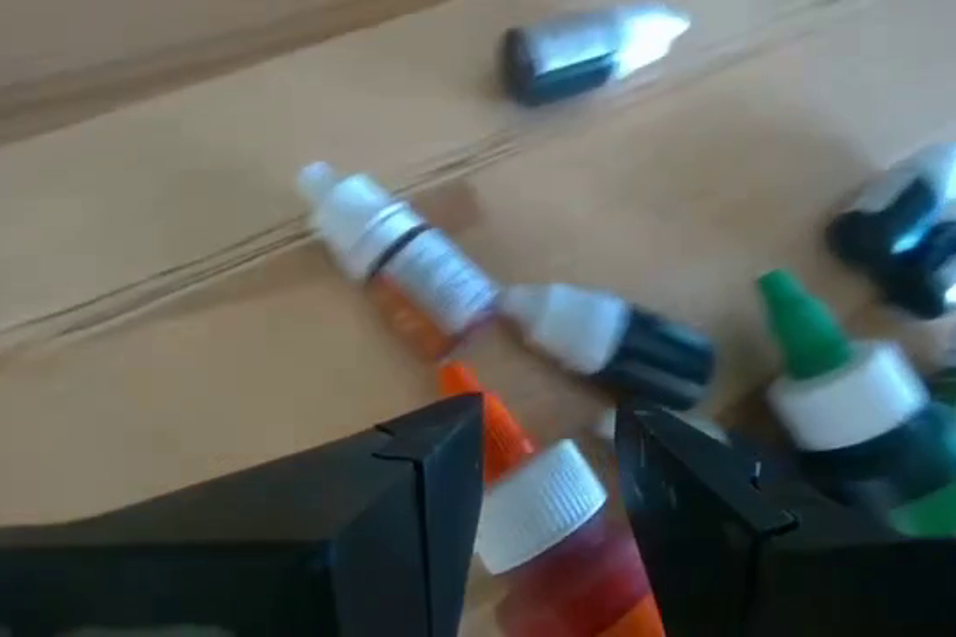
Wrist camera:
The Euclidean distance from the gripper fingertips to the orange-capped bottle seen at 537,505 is 0.016 meters.
